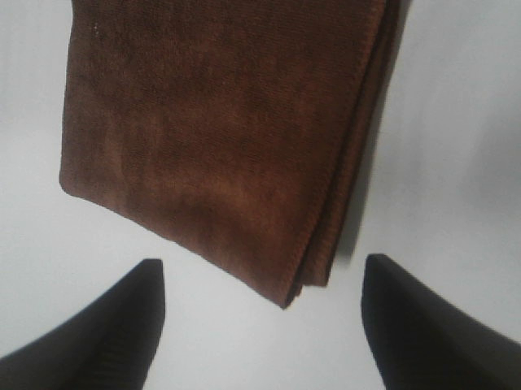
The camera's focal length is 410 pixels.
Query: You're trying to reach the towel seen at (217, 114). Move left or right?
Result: left
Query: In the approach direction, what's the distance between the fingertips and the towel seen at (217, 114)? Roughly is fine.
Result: about 0.11m
